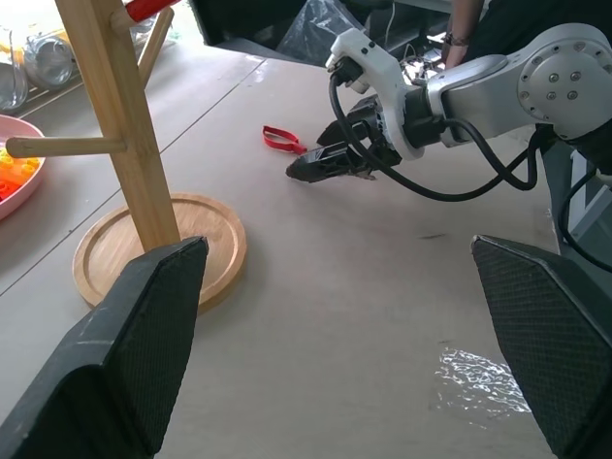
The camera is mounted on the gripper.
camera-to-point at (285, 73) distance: 59.0cm
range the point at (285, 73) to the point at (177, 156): 26.0cm
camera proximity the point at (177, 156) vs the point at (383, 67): The point at (383, 67)
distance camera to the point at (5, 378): 23.6cm
